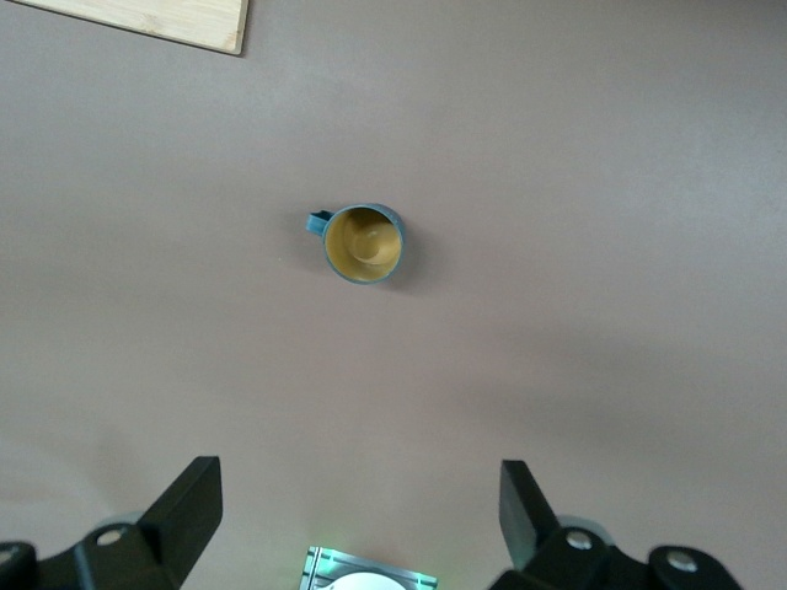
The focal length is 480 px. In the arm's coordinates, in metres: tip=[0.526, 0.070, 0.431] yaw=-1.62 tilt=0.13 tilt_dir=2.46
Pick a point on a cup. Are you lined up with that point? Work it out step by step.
Cup: at (362, 236)
Spot straight below the gripper: (411, 268)
Error right in the image ≈ -0.060 m
Error up in the image ≈ 0.039 m
Image right, in the arm's axes = (cos(yaw), sin(yaw)) = (cos(-1.62), sin(-1.62)) = (-0.049, -0.999)
Image up, in the arm's axes = (-sin(yaw), cos(yaw)) = (0.999, -0.049)
Move = error right * image right + error up * image up = -0.060 * (-0.049, -0.999) + 0.039 * (0.999, -0.049) = (0.042, 0.058) m
Goal = tip + move = (0.526, 0.070) + (0.042, 0.058) = (0.568, 0.128) m
Distance to move = sqrt(0.042^2 + 0.058^2) = 0.072 m
Lined up (within 0.02 m)? 0.072 >= 0.02, so no
